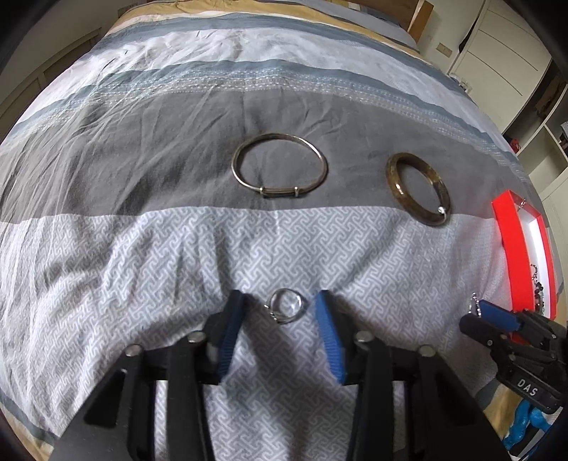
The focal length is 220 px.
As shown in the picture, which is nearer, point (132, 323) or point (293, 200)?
point (132, 323)

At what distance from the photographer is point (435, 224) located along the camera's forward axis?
0.150 metres

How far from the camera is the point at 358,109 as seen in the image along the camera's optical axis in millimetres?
205

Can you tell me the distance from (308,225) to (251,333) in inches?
2.82

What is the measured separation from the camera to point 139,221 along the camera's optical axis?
0.384 feet

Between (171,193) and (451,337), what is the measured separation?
0.748 feet

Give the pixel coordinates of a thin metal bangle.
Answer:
(279,165)

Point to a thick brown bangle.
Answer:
(418, 189)

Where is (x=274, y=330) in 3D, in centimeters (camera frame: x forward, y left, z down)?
(10.5, 0.4, 4.7)

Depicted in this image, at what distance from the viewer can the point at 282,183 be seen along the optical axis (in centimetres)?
14.6

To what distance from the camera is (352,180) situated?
0.510ft

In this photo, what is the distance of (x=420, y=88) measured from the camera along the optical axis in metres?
0.328

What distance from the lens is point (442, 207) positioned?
15.2 centimetres

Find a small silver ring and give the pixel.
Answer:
[285, 311]

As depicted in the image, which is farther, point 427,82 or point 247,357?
point 427,82

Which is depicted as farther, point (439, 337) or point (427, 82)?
point (427, 82)

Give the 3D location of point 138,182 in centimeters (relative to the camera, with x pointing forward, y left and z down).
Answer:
(12.7, 10.1, -4.0)

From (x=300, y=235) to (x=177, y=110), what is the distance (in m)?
0.168

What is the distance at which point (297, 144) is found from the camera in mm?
164

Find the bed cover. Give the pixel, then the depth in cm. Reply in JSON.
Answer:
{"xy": [142, 248], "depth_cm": 11.0}
